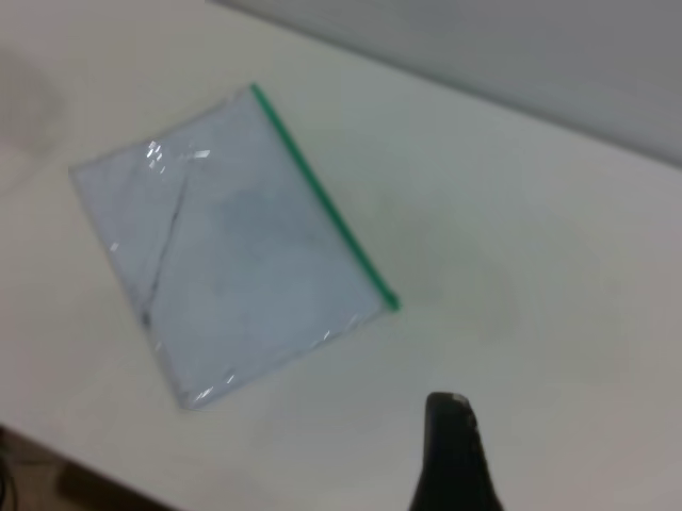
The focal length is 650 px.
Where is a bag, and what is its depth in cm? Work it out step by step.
Pixel: (229, 245)
Edge pixels: (125, 292), (325, 193)
Size in pixels = sqrt((325 - 125)**2 + (292 - 193)**2) = 223 px
Actual size ~ 23.2 cm
Distance = focal length * actual size / size in pixels = 650 * 23.2 / 223 = 67.6 cm
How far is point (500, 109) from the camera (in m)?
0.78
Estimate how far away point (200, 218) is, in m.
0.69
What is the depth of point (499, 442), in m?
0.59
